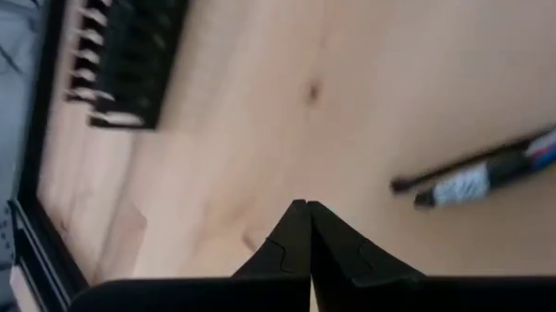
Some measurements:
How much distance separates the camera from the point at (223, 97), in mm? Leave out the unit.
189

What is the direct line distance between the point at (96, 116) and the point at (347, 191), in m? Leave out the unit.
0.177

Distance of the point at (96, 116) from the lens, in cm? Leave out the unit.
20.9

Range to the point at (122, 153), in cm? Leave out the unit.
25.3

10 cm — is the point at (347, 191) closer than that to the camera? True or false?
false

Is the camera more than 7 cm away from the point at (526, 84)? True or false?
true

